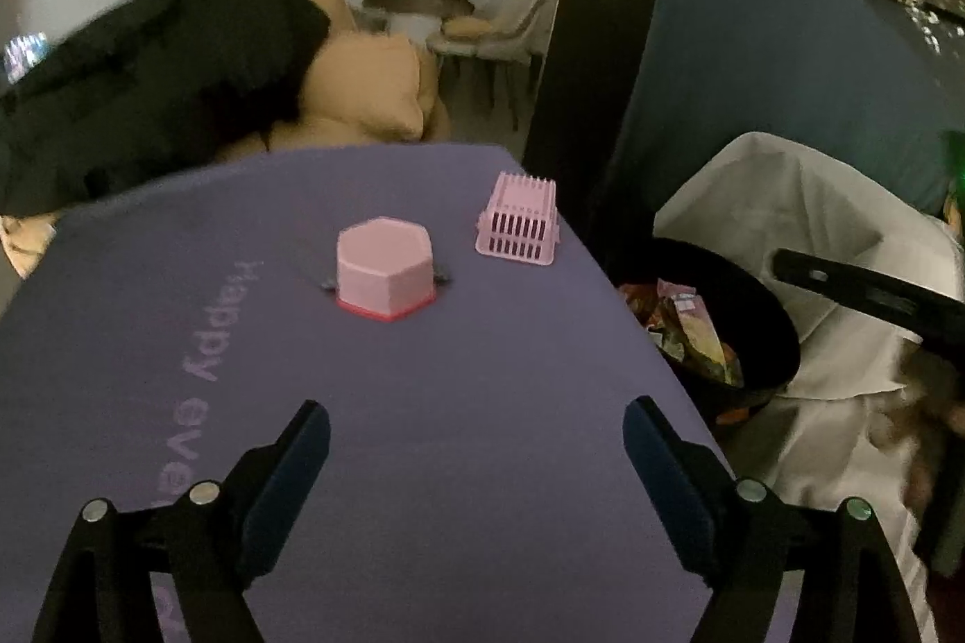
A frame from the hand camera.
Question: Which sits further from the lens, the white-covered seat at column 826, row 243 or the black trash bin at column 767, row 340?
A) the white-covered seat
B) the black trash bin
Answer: B

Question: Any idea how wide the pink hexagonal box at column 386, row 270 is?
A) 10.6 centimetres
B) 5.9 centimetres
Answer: B

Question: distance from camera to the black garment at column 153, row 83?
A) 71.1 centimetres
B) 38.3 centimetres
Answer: B

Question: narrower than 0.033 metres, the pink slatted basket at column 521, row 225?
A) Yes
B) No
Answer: B

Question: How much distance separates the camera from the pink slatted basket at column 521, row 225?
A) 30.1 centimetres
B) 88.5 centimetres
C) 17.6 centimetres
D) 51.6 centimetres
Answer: A

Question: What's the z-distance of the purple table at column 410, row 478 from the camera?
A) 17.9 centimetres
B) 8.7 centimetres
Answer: A

